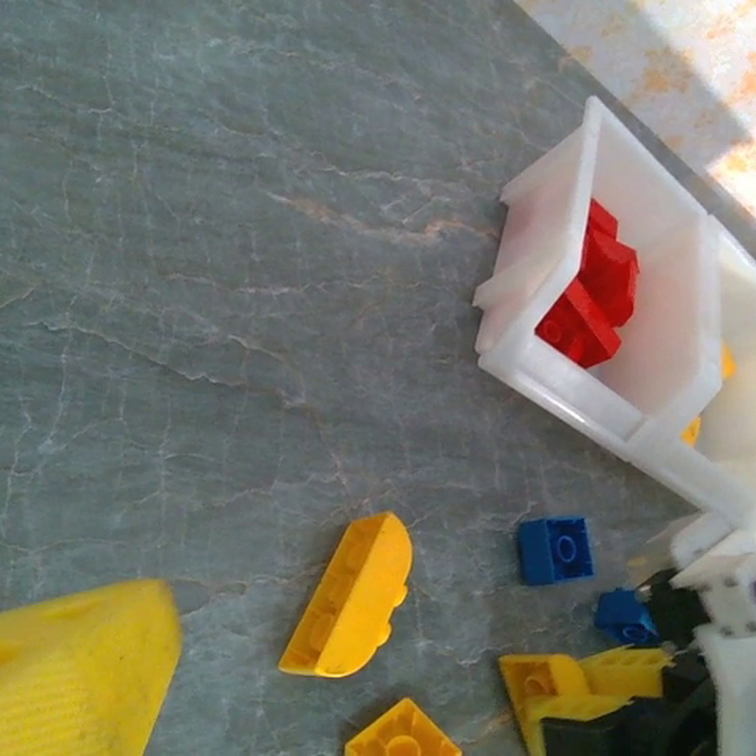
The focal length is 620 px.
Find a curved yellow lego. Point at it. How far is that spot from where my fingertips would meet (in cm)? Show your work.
Where the fingertips would meet: at (477, 608), depth ≈ 9.4 cm
Curved yellow lego: at (342, 629), depth ≈ 21.8 cm
Ahead = object depth - fingertip depth = 21.8 - 9.4 = 12.4 cm
Right of the fingertips ≈ -4.6 cm
Down from the fingertips ≈ 5.4 cm
Distance = √(ahead² + right² + down²) = √(12.4² + (-4.6)² + 5.4²) = 14.3 cm
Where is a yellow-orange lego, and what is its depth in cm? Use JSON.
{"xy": [408, 728], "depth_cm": 24.2}
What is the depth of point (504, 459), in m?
0.339
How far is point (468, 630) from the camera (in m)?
0.289
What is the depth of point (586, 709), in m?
0.245
